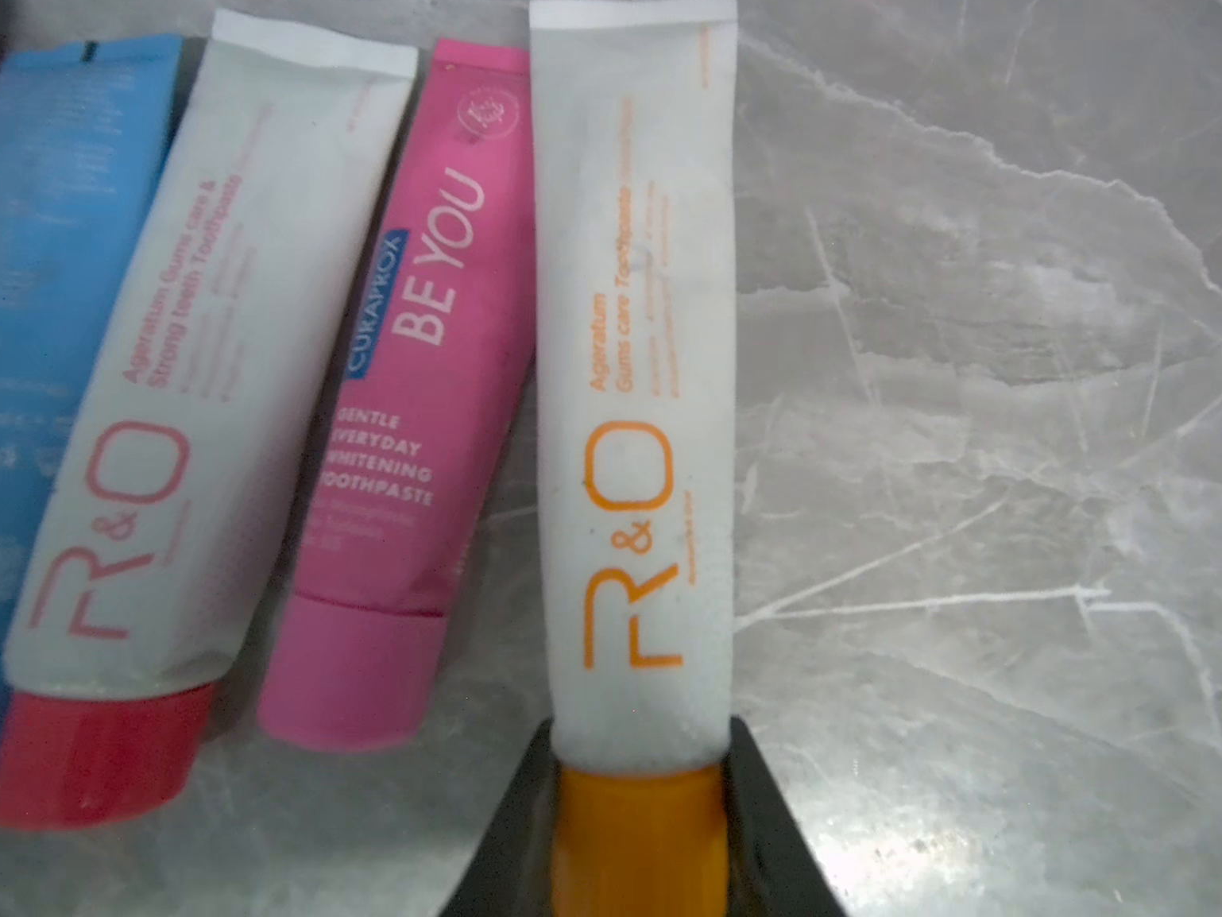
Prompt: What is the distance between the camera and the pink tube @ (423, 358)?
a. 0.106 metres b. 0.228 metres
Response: a

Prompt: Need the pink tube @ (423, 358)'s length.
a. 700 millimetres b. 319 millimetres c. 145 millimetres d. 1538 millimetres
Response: c

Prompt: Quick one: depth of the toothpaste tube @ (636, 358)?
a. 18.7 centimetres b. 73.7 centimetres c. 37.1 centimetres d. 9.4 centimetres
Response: d

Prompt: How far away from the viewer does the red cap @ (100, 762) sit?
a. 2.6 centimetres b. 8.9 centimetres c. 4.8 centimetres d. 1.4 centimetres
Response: b

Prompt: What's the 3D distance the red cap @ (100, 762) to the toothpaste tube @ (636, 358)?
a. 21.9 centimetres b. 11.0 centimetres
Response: b

